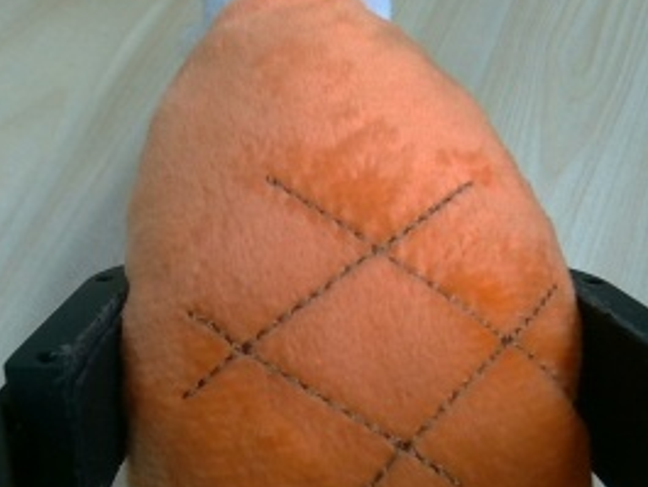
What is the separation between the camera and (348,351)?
67 millimetres

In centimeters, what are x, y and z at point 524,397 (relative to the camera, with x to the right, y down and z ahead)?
(2.6, 2.0, 7.1)

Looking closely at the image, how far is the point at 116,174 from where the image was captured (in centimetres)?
17.1

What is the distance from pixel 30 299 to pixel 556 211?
0.586 ft

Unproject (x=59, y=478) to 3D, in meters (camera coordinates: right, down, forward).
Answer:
(-0.034, 0.030, 0.064)

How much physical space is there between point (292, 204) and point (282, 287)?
1.1 centimetres

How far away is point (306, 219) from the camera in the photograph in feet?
0.23

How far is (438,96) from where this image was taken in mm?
79

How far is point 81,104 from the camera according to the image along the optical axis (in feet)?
0.58

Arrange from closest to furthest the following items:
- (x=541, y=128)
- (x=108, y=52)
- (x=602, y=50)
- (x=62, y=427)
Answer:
1. (x=62, y=427)
2. (x=108, y=52)
3. (x=541, y=128)
4. (x=602, y=50)

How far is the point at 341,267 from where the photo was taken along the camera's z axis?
0.225ft

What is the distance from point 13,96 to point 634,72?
0.786 feet

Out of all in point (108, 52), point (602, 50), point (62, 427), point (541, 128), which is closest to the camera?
point (62, 427)

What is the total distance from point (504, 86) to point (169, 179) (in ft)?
0.56

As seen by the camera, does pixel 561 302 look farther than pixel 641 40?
No

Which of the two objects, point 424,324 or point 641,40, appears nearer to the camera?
point 424,324

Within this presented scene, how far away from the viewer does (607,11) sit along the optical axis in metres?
0.24

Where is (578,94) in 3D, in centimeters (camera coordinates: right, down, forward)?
(10.0, -5.9, 21.8)

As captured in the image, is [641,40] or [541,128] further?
[641,40]

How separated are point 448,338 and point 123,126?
14.8 centimetres

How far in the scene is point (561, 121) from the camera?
8.33 inches

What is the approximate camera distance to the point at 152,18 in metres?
0.20
